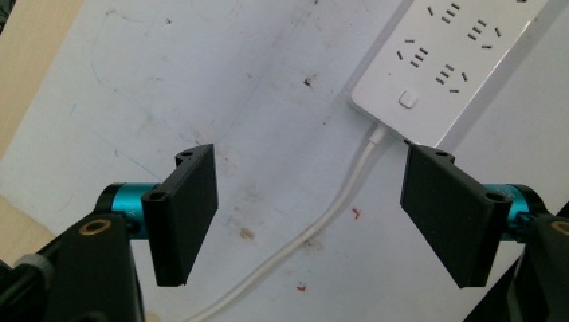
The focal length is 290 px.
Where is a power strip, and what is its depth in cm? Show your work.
Pixel: (452, 38)
Edge pixels: (401, 17), (487, 79)
Span in the image = √((487 − 401)² + (79 − 17)²) = 106 px
Real span ≈ 8.6 cm
Distance = focal length × real span ÷ span in the image = 290 × 8.6 ÷ 106 = 23.5 cm
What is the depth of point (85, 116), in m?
0.31
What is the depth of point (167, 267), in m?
0.08
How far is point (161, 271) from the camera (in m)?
0.08
